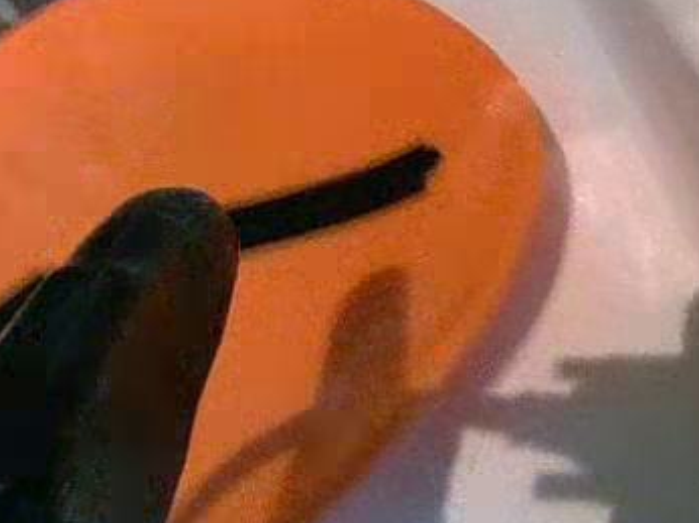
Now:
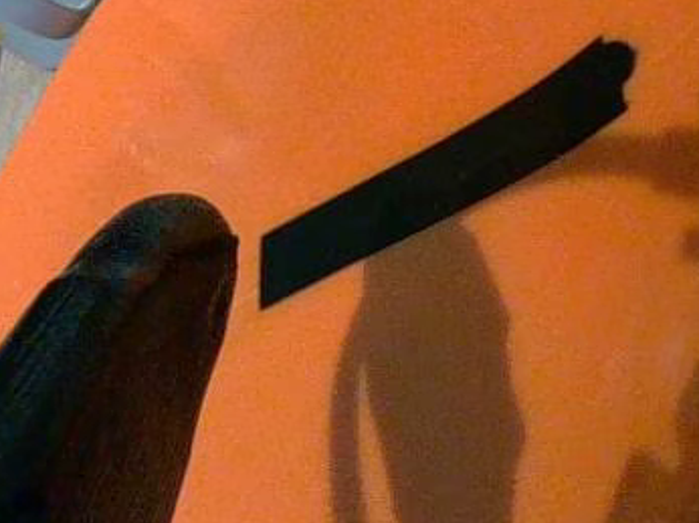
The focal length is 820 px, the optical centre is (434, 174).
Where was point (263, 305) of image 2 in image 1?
hidden
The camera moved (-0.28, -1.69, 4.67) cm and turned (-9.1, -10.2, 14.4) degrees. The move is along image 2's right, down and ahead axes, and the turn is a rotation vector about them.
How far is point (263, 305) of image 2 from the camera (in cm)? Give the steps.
In image 1: hidden, so can't triangulate
Depth ≈ 14.1 cm
